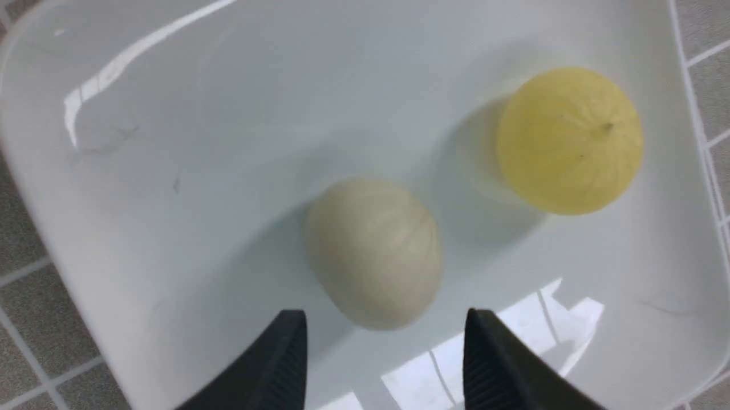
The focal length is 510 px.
1. What's the camera depth reading for the point at (477, 30)? Tell me briefly.
Roughly 199mm.
2. Nearer to camera: the point at (35, 242), or the point at (420, 87)? Tell me briefly.
Should be the point at (35, 242).
3. Work out how far the point at (186, 326) is from the camera's viewpoint. Tell me briefly.
Roughly 182mm.
4. i need the depth for the point at (230, 160)
Tell me briefly.
I'd estimate 179mm.
5. i need the depth for the point at (315, 377)
Tell me briefly.
It's about 199mm away.
6. Using depth, how far is the point at (477, 30) from the point at (618, 110)? Tell me briefly.
About 60mm, straight-line.
7. What's the depth of the point at (618, 110) in this frame? Tell me briefly.
I'd estimate 177mm.
8. Length of the straight line joining the point at (230, 160) and the point at (315, 377)? Tell me briefly.
Just about 89mm.
